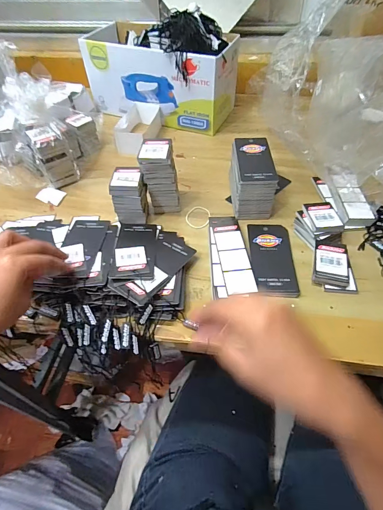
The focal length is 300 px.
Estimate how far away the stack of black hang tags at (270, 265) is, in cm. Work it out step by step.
Edge pixels: (266, 224), (280, 296)
Physical size ≈ 9.3 cm
Apparent size = √((280 − 266)² + (296 − 224)²) = 73 px
Depth = focal length × physical size / apparent size = 300 × 9.3 / 73 = 38.2 cm
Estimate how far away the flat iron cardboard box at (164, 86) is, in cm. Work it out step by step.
Edge pixels: (83, 64), (237, 82)
Physical size ≈ 30.3 cm
Apparent size = √((237 − 83)² + (82 − 64)²) = 155 px
Depth = focal length × physical size / apparent size = 300 × 30.3 / 155 = 58.6 cm
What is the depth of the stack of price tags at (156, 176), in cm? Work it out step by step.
Edge pixels: (152, 139), (163, 213)
Physical size ≈ 10.5 cm
Apparent size = √((163 − 152)² + (213 − 139)²) = 75 px
Depth = focal length × physical size / apparent size = 300 × 10.5 / 75 = 42.0 cm
